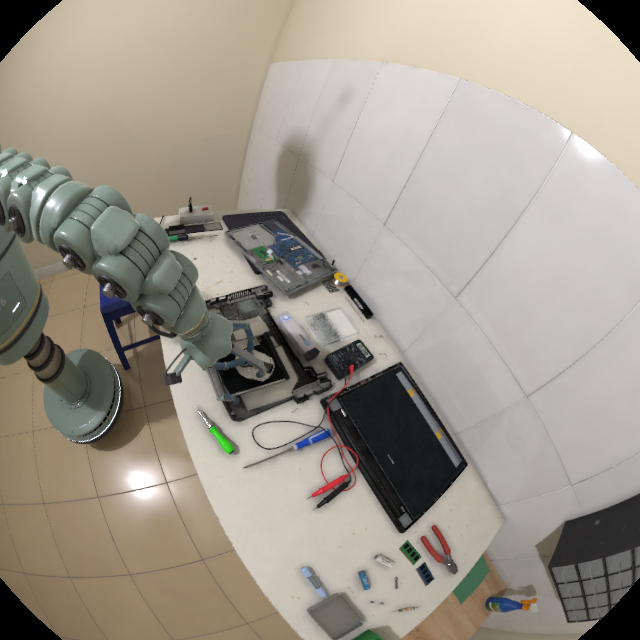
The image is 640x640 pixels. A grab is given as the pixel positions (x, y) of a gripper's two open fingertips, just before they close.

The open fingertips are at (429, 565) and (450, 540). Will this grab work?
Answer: Yes

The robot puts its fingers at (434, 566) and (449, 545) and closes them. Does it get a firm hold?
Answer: Yes

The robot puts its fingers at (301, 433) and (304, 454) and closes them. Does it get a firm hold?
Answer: Yes

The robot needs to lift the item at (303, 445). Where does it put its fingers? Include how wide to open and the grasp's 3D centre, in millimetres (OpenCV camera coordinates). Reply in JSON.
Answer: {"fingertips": [[298, 433], [310, 453]], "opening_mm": 51, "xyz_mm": [-32, 256, 470]}

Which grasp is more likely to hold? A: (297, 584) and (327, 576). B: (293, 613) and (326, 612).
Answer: A

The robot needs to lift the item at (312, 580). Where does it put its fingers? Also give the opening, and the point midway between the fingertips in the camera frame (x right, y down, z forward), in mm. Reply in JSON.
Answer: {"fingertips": [[304, 590], [327, 580]], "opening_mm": 50, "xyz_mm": [-8, 501, 273]}

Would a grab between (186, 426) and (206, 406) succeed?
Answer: No

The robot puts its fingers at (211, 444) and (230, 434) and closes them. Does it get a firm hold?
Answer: Yes

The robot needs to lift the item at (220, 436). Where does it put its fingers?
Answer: [[200, 437], [232, 431]]

